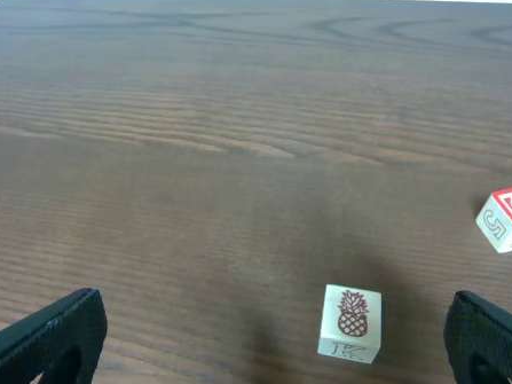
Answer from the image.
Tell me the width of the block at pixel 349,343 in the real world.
approximately 3.0 cm
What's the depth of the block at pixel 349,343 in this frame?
approximately 18.7 cm
